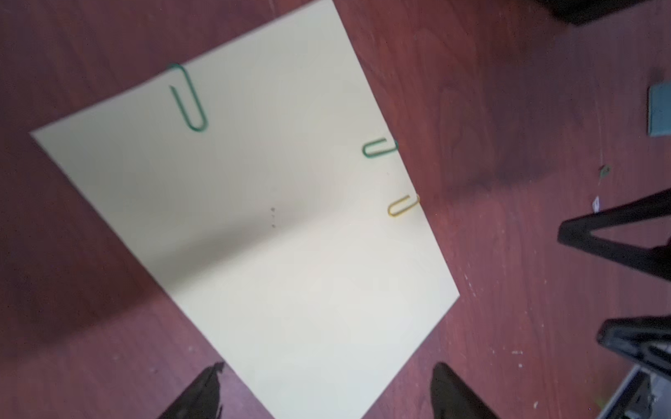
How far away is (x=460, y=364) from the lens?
223 mm

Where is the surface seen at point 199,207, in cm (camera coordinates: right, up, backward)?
(-6.4, 0.1, -13.0)

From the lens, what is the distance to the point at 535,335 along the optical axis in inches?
10.71

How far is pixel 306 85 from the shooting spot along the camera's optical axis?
0.498 feet

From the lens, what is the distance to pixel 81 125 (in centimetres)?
10.8

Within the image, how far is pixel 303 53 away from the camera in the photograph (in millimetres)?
150

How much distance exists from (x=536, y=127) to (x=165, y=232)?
0.979 ft

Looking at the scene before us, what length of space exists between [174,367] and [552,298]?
33.4 cm

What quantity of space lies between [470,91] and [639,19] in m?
0.31

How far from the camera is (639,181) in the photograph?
0.37m

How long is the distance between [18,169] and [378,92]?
0.17m

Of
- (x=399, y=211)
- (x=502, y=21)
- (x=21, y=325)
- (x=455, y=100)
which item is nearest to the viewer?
(x=21, y=325)

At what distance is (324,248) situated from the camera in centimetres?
16.1

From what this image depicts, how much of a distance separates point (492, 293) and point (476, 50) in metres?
0.18

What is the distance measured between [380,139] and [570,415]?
0.38 m

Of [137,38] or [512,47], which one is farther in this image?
[512,47]

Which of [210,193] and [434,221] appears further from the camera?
[434,221]

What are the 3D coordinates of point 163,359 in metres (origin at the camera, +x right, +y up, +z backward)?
(-0.080, -0.065, -0.125)

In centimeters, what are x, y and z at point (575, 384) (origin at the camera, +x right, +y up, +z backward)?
(27.3, -18.6, -31.8)

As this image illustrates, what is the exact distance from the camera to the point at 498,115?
230 mm

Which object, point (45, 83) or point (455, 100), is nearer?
point (45, 83)

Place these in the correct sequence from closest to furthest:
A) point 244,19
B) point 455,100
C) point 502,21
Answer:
point 244,19 < point 455,100 < point 502,21

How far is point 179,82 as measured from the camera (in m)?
0.12
